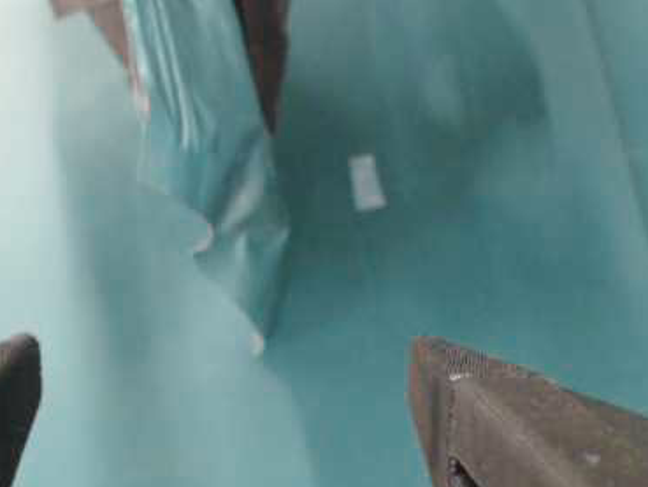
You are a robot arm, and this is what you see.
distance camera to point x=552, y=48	40.3 centimetres
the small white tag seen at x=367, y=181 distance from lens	38.4 centimetres
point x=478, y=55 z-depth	40.1 centimetres
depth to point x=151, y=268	37.1 centimetres
